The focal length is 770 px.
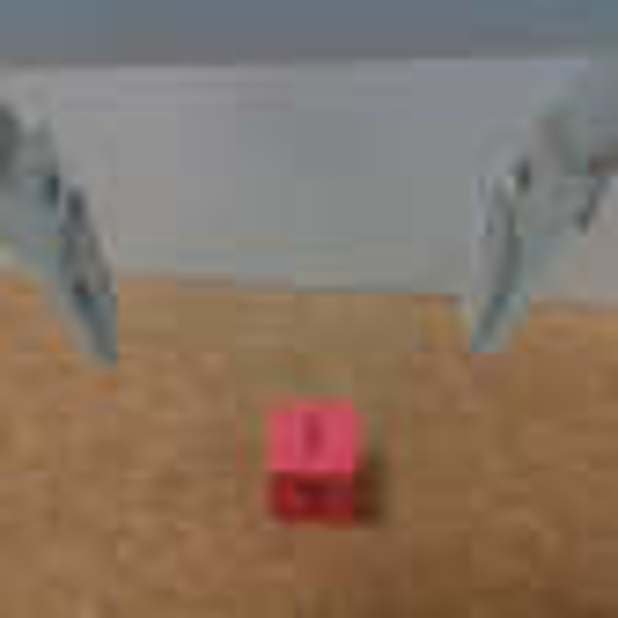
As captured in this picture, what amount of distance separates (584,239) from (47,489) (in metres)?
0.278

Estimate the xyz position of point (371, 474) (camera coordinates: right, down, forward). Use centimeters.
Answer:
(2.3, 7.0, 33.0)

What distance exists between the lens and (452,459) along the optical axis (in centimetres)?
33.6

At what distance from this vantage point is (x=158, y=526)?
31.1 cm

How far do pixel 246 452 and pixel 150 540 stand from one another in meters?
0.054

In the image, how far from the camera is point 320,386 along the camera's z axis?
0.363 metres

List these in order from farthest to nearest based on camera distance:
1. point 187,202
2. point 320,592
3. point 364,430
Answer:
point 187,202
point 364,430
point 320,592

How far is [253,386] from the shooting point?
363mm

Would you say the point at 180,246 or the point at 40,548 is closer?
the point at 40,548

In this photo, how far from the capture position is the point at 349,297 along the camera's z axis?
0.407 metres

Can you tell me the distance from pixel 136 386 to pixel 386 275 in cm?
14.2

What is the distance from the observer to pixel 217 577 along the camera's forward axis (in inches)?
11.65

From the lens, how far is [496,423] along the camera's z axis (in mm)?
352

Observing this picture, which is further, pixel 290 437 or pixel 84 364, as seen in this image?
pixel 84 364

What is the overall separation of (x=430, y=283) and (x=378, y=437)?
0.344 feet

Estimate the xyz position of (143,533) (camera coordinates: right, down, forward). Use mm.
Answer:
(-69, 89, 309)

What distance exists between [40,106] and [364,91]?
15.3 centimetres

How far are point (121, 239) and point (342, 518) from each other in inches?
7.59

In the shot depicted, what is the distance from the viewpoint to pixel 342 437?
302 mm

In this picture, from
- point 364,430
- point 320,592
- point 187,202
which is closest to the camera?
point 320,592

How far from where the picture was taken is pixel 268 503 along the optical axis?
1.004 ft

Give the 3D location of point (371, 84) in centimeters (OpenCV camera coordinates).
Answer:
(2.5, -10.3, 35.2)

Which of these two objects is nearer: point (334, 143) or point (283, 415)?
point (283, 415)
